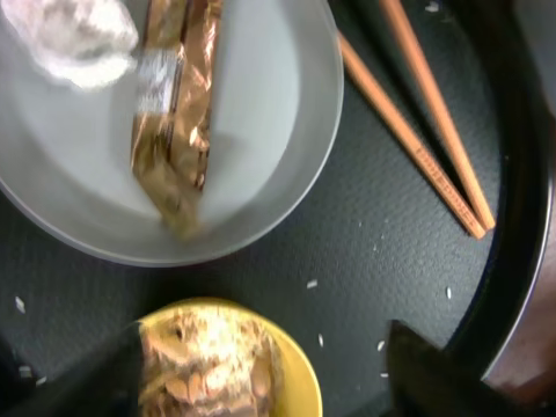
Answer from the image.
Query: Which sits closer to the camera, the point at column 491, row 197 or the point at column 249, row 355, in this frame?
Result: the point at column 249, row 355
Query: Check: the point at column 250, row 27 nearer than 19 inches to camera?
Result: yes
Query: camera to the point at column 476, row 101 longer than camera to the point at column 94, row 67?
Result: yes
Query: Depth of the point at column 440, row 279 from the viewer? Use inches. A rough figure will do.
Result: 10 inches
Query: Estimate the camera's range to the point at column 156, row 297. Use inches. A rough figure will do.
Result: 9 inches
